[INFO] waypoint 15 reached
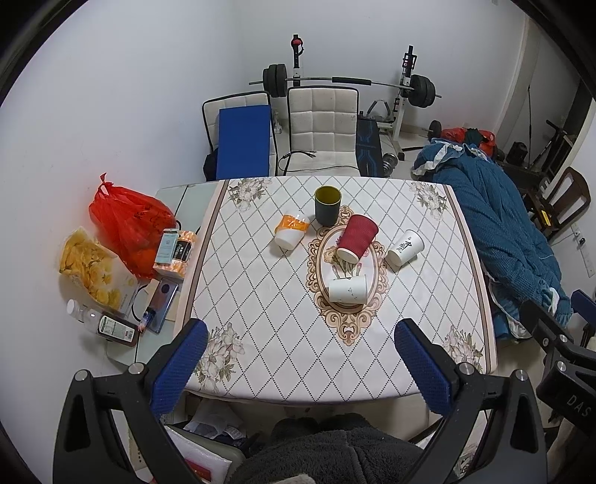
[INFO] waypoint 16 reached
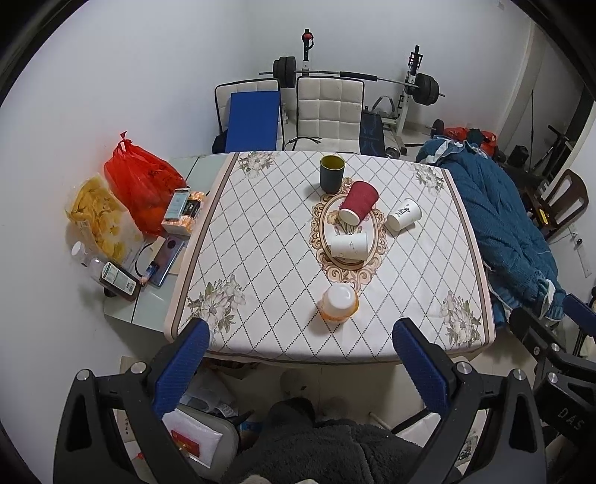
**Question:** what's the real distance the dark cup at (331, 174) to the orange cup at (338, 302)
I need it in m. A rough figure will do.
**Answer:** Roughly 0.36 meters.

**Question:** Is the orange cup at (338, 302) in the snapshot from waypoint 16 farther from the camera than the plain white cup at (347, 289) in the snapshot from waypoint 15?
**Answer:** No.

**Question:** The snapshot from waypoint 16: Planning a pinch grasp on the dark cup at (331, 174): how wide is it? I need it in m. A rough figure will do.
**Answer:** Roughly 0.07 meters.

